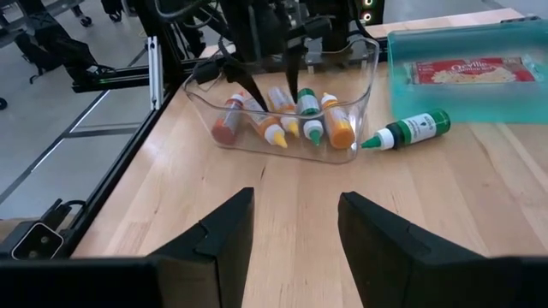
Q1. The green-capped bottle — how far ahead of the fingertips along the approach axis? [inches]
A1. 10.0 inches

Q2. Tell me which way, left or right, the TCP should go for the green-capped bottle.
A2. right

